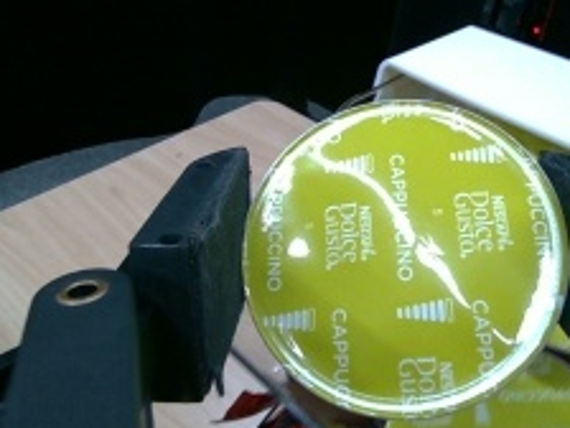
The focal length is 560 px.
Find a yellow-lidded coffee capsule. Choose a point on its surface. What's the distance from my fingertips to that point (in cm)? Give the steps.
Where the fingertips would meet: at (388, 205), depth ≈ 11.2 cm
Yellow-lidded coffee capsule: at (408, 238), depth ≈ 7.7 cm
Forward = object depth - fingertip depth = 7.7 - 11.2 = -3.5 cm
Right of the fingertips ≈ 0.0 cm
Down from the fingertips ≈ 0.3 cm
Distance = sqrt(forward^2 + right^2 + down^2) = sqrt((-3.5)^2 + 0.0^2 + 0.3^2) = 3.5 cm
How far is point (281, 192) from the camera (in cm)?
8.2
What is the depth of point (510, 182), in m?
0.077
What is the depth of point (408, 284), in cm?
7.5
